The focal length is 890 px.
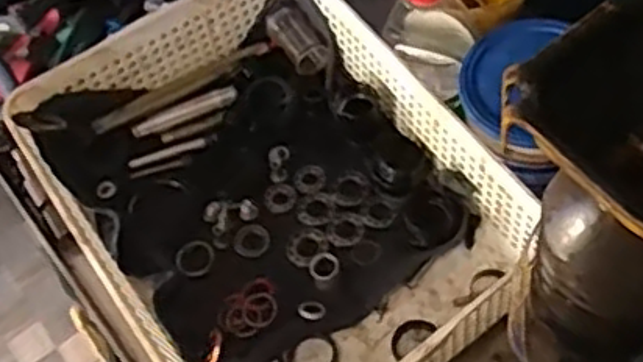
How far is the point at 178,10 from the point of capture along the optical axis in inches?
26.61

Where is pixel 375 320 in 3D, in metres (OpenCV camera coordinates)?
(0.037, 0.096, 0.611)

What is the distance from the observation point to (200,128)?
2.298 feet

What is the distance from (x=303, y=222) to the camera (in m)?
0.653

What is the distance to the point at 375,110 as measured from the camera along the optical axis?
65.1 cm

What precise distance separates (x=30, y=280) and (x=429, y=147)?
120.6 centimetres

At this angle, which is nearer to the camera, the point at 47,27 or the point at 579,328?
the point at 579,328

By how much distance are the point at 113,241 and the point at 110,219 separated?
0.066 ft

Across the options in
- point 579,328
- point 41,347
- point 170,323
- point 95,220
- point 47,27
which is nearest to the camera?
point 579,328

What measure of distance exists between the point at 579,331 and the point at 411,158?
0.234 m

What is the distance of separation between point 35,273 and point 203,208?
110.2 centimetres

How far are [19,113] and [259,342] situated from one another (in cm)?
22.8

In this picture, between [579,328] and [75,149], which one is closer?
[579,328]

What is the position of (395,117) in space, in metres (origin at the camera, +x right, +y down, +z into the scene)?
(0.055, -0.047, 0.659)

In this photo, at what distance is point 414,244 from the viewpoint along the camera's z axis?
63.3 cm

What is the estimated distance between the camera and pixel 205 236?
25.71 inches

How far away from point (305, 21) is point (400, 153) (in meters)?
0.138

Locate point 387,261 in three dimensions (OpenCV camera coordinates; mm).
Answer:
(47, 57, 629)

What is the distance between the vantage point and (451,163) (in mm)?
621

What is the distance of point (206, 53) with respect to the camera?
718mm

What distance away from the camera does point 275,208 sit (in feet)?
2.168

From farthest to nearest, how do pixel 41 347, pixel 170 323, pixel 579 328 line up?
pixel 41 347
pixel 170 323
pixel 579 328

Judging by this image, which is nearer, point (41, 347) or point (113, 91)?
point (113, 91)
